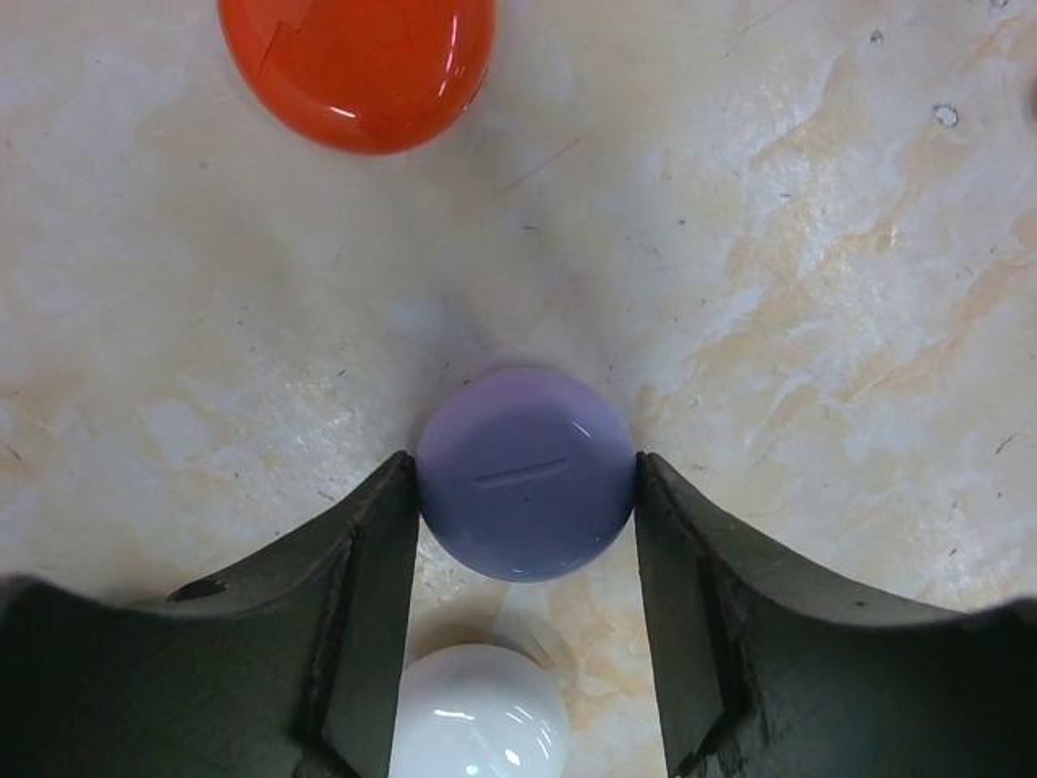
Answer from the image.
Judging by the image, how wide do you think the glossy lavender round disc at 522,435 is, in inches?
1.9 inches.
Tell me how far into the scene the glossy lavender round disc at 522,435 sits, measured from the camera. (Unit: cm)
13.1 centimetres.
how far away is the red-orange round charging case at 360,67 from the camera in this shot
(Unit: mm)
111 millimetres.
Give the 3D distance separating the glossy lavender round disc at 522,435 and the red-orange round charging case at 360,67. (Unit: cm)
7.5 centimetres.
